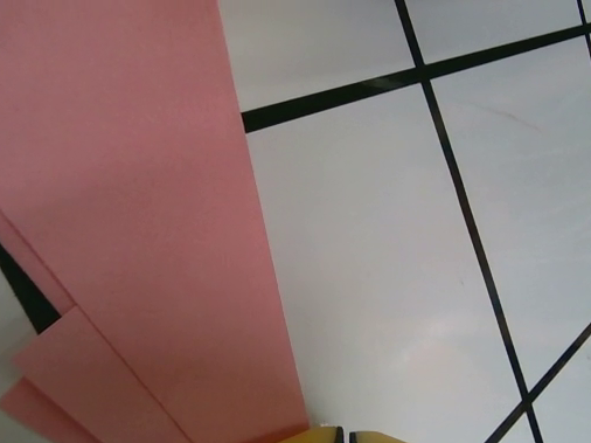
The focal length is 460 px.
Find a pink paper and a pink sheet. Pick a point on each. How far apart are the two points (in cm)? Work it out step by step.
Pink paper: pixel (106, 140), depth ≈ 7.4 cm
Pink sheet: pixel (68, 362), depth ≈ 7.0 cm
Offset in the image plane ≈ 3.5 cm
Depth offset = 7.4 - 7.0 = 0.4 cm
Straight-line distance = √(offset in the image plane² + depth offset²) = √(3.5² + 0.4²) = 3.5 cm
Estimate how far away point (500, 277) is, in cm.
13.6
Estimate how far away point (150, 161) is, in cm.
7.8
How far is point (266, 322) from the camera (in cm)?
9.0
